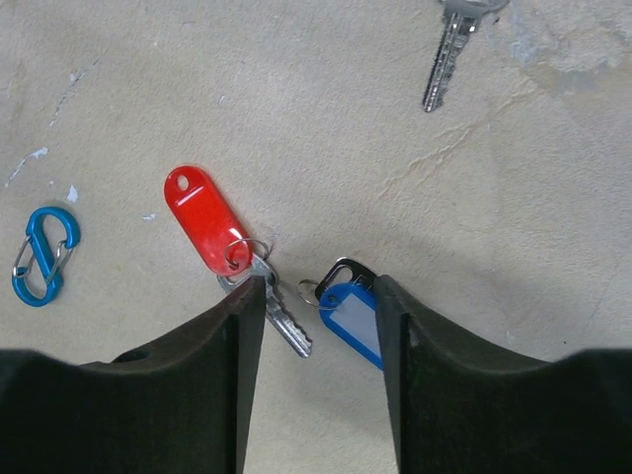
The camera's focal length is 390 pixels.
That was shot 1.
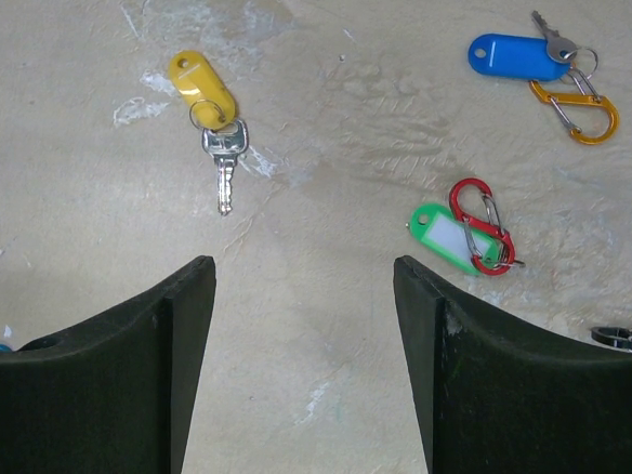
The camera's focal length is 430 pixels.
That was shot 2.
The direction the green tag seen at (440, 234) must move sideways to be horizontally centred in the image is left.
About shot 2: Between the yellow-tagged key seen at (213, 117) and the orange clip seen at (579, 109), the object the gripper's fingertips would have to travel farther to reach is the orange clip.
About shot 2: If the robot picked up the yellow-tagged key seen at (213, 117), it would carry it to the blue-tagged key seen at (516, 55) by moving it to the right in the frame.
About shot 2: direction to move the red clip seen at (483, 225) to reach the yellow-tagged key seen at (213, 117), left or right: left
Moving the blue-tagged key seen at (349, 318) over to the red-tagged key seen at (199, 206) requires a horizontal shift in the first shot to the left.
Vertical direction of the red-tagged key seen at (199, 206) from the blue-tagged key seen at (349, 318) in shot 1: up
